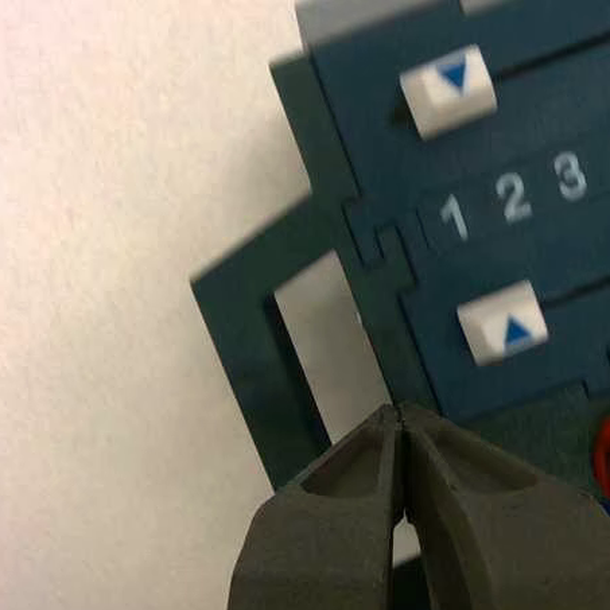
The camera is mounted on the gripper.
To grasp the top switch located at (x=447, y=86), the gripper must open about 1.8 cm.
